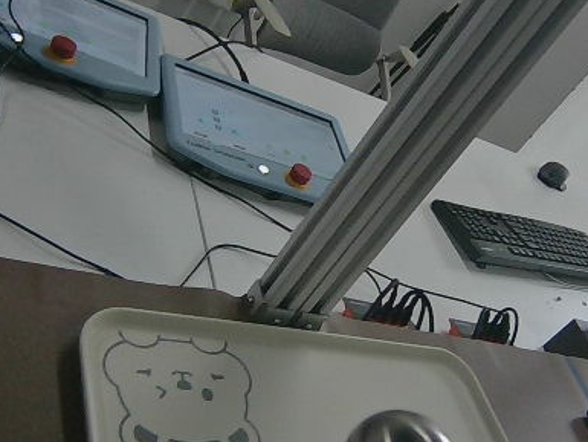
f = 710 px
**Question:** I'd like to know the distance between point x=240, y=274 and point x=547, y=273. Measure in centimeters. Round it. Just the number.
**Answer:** 48

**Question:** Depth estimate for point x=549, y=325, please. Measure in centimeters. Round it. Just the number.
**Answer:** 92

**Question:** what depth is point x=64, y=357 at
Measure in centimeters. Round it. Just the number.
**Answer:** 41

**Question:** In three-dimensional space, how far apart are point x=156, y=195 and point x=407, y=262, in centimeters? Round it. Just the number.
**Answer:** 32

